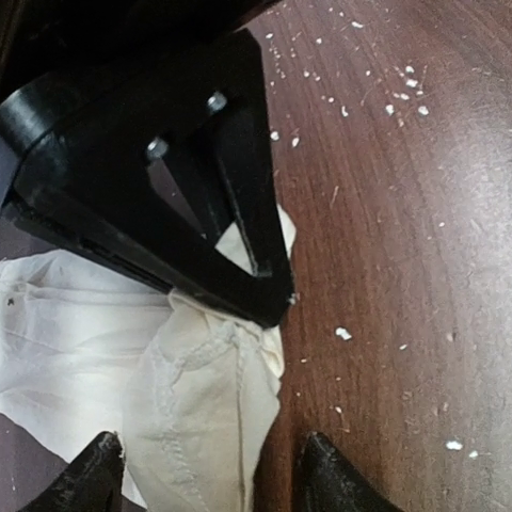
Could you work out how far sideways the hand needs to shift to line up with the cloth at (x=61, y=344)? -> Left 65 mm.
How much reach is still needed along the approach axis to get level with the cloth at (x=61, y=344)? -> 54 mm.
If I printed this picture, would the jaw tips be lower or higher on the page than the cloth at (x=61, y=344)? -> Lower.
